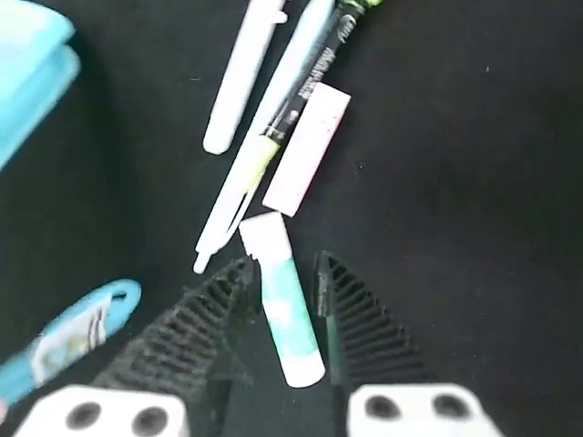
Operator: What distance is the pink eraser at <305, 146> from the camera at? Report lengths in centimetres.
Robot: 18.8
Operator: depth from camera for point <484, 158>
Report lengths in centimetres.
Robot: 19.8
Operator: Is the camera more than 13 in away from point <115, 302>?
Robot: No.
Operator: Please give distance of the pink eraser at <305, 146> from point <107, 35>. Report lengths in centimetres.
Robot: 10.8
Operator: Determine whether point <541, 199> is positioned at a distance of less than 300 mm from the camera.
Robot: Yes.
